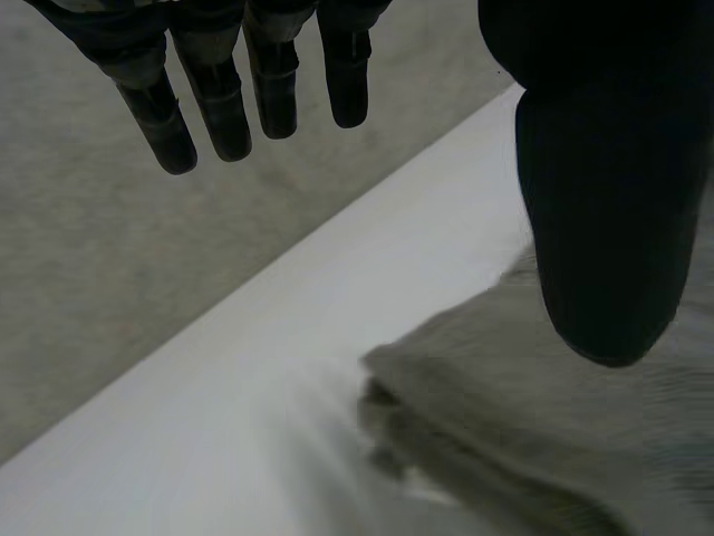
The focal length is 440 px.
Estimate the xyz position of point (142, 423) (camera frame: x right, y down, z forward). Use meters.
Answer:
(-0.232, 0.163, 0.467)

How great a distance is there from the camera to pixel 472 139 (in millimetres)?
714

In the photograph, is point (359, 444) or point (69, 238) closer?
point (359, 444)

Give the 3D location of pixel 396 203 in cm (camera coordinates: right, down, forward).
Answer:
(5.5, -9.7, 62.4)

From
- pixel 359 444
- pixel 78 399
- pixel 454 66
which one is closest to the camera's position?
pixel 359 444

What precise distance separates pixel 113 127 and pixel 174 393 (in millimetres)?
352

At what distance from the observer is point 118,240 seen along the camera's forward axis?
59.1 cm

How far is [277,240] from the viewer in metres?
0.696

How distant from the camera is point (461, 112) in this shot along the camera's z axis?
0.823 m

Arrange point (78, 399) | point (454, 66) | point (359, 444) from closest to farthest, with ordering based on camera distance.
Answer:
point (359, 444)
point (78, 399)
point (454, 66)

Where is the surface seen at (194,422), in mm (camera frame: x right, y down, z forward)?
(-156, 144, 416)

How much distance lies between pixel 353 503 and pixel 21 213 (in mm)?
540

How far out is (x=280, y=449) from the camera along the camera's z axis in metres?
0.325

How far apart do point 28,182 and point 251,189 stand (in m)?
0.277

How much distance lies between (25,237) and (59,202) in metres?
0.059

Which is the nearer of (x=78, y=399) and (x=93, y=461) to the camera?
(x=93, y=461)

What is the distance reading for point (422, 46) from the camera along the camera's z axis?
76.3 cm

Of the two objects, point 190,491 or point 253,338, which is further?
point 253,338

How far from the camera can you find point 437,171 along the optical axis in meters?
0.655

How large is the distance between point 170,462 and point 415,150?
62.2 centimetres

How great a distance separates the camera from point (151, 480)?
0.372m

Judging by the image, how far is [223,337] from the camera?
1.789 ft

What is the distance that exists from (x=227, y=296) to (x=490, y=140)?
1.529 feet
